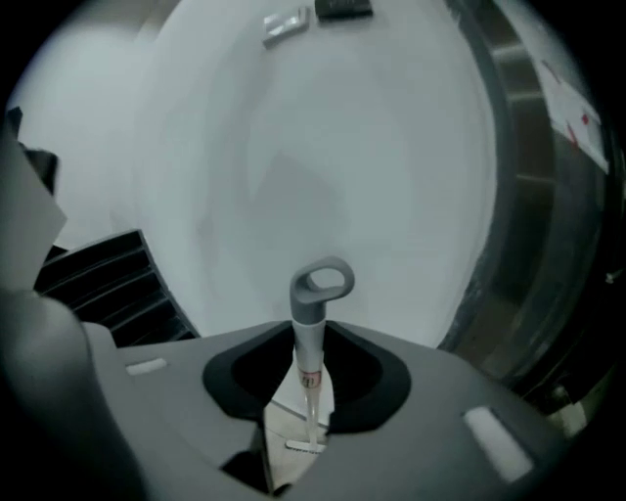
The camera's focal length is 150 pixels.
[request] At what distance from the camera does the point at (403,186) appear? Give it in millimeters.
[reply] 136
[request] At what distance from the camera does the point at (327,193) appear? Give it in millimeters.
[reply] 175
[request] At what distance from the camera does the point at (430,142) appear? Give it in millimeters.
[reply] 107
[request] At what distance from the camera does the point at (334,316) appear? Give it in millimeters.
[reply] 231
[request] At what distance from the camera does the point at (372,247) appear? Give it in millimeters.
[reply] 173
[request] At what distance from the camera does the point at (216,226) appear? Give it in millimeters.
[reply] 297
